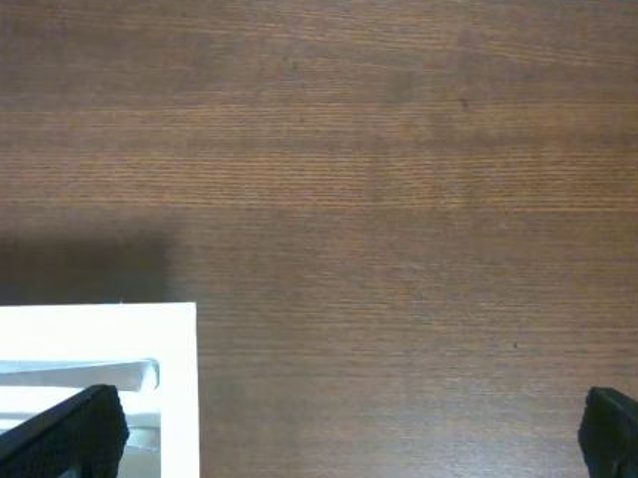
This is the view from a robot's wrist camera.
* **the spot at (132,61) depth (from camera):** 12.3 inches.
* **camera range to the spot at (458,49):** 12.2 inches.
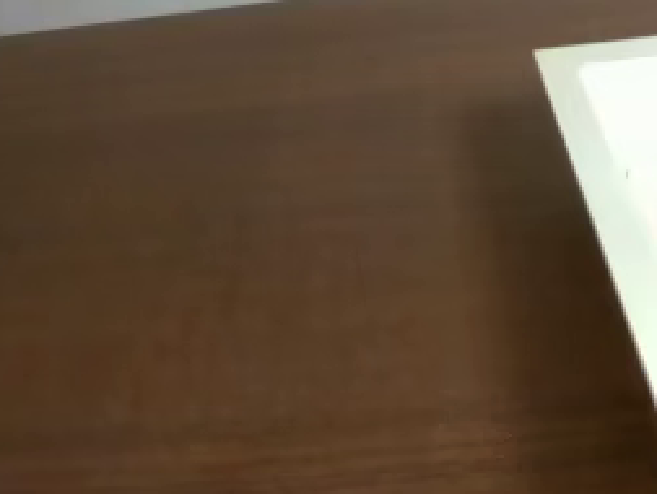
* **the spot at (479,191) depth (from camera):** 15.7 inches.
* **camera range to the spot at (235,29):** 23.0 inches.
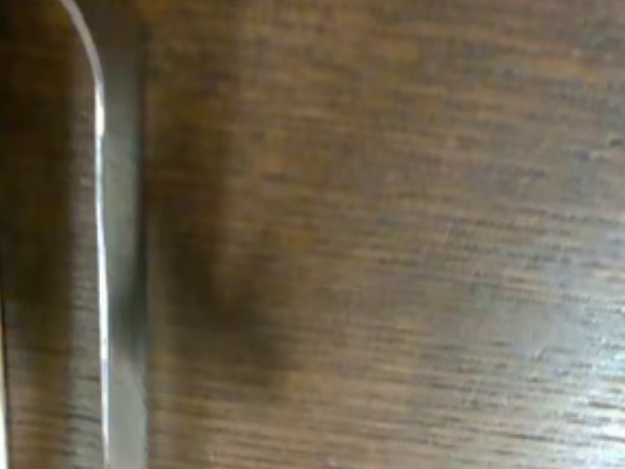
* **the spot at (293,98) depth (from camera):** 3.5 inches.
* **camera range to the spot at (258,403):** 4.3 inches.
